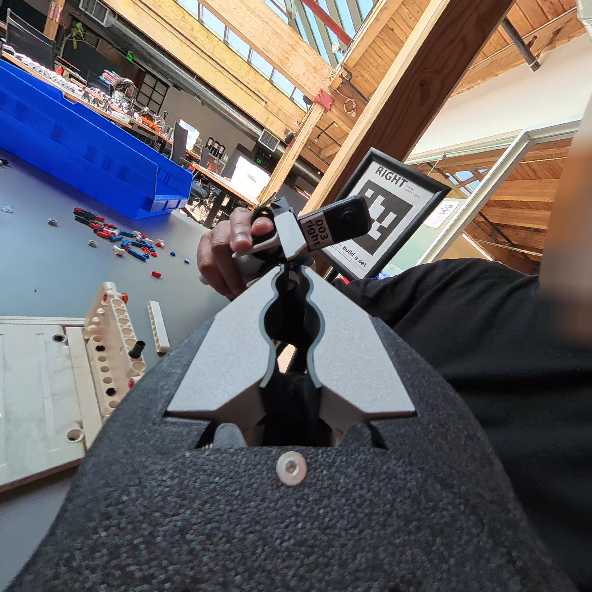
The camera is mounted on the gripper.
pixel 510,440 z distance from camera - 23 cm
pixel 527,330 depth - 27 cm
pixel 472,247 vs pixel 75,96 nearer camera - Pixel 75,96
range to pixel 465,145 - 252 cm
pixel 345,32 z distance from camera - 427 cm
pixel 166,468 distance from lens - 5 cm
